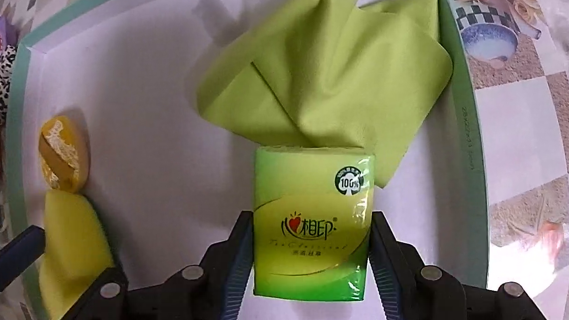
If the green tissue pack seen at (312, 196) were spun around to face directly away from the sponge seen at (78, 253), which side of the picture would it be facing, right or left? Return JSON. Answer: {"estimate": "right"}
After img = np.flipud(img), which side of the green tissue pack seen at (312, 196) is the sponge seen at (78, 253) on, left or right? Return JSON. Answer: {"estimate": "left"}
